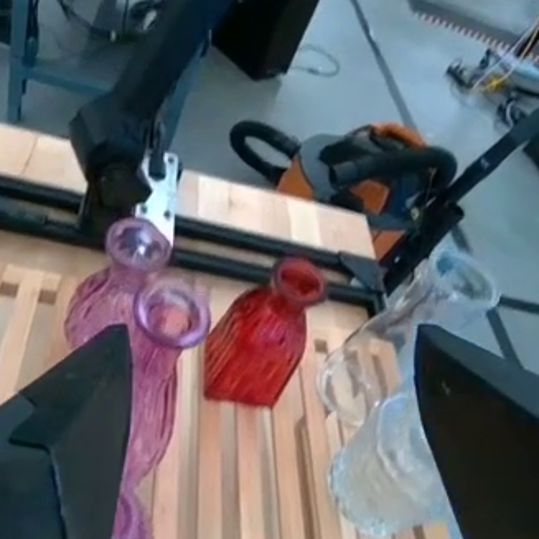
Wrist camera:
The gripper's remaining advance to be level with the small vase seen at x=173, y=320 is 11.3 cm.
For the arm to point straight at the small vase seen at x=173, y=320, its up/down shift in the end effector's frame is 4.6 cm down.
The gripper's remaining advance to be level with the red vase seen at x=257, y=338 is 20.3 cm.
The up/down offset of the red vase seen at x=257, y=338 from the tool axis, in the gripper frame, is 10.2 cm down.
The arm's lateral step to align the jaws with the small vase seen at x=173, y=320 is 3.1 cm left.
